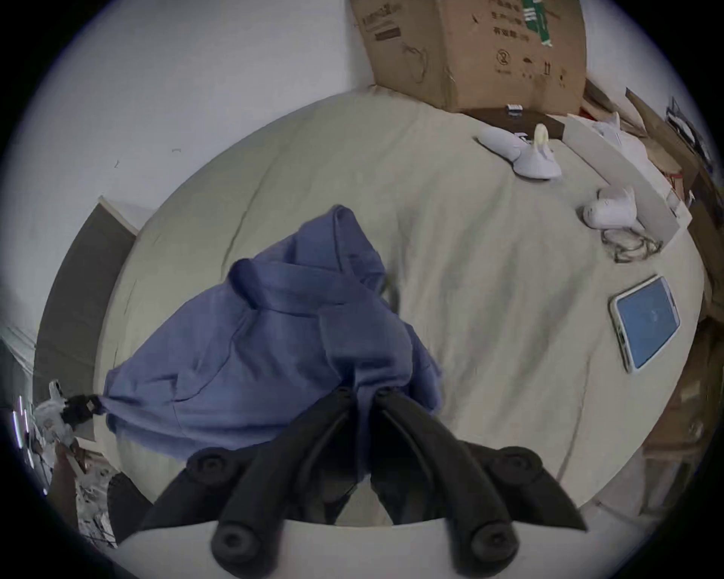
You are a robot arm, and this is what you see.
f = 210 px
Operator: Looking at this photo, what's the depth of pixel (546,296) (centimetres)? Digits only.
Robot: 13.2
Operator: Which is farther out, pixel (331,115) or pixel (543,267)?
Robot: pixel (331,115)
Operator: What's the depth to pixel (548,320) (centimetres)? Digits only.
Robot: 12.4
